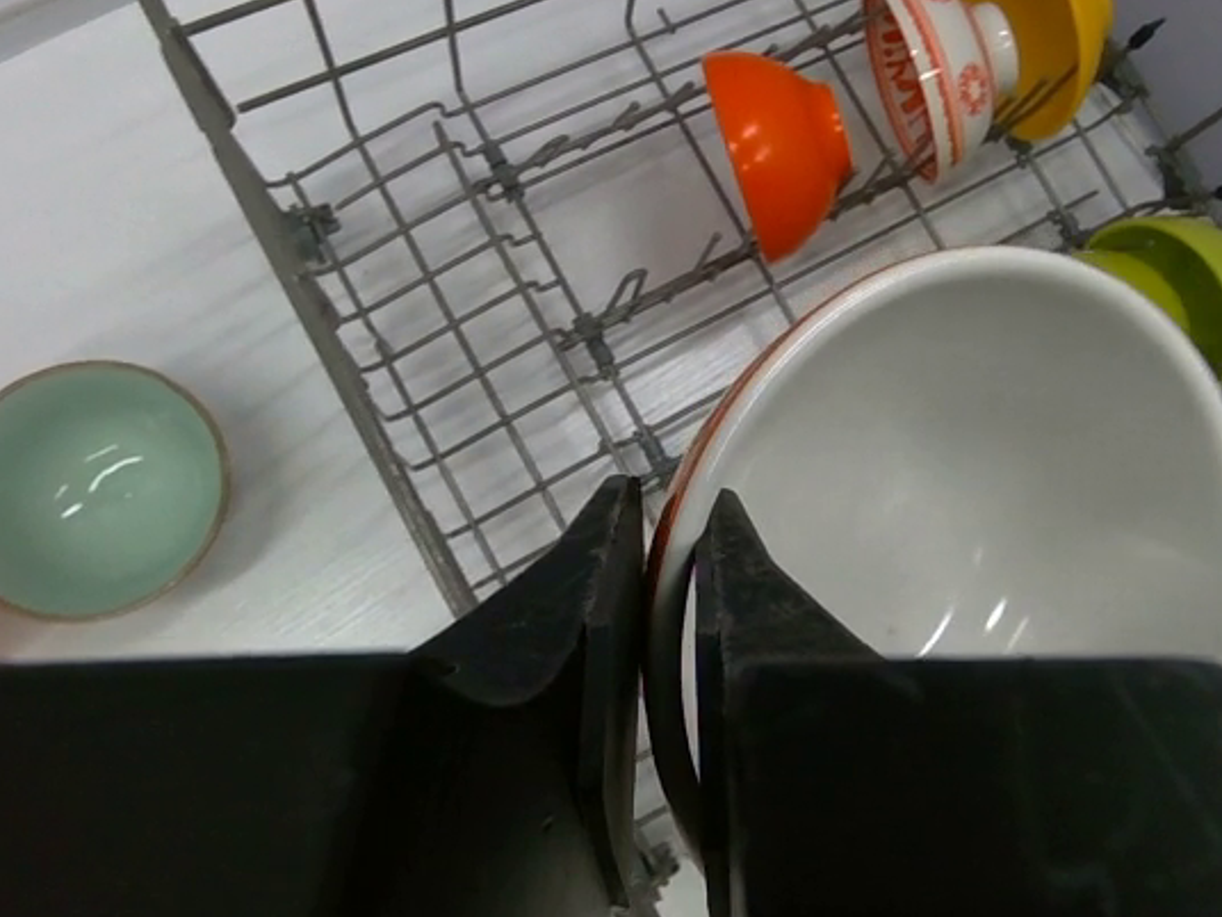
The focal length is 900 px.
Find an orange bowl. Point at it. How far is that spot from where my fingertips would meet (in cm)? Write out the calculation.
Where the fingertips would meet: at (678, 490), depth ≈ 14.9 cm
Orange bowl: at (780, 142), depth ≈ 42.2 cm
Forward = object depth - fingertip depth = 42.2 - 14.9 = 27.3 cm
Right of the fingertips ≈ 3.8 cm
Down from the fingertips ≈ -13.5 cm
Distance = √(forward² + right² + down²) = √(27.3² + 3.8² + (-13.5)²) = 30.7 cm
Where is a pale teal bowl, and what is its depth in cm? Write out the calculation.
Pixel: (92, 484)
Edges: (103, 361), (103, 617)
Apparent size = 617 - 361 = 256 px
Actual size ≈ 11.8 cm
Depth = focal length · actual size / apparent size = 900 · 11.8 / 256 = 41.5 cm
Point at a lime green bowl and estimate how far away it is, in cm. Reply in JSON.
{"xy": [1186, 279], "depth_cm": 46.9}
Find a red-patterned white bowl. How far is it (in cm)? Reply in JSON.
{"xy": [924, 60], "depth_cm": 43.5}
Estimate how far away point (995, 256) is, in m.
0.134
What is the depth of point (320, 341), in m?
0.268
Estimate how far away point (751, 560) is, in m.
0.103
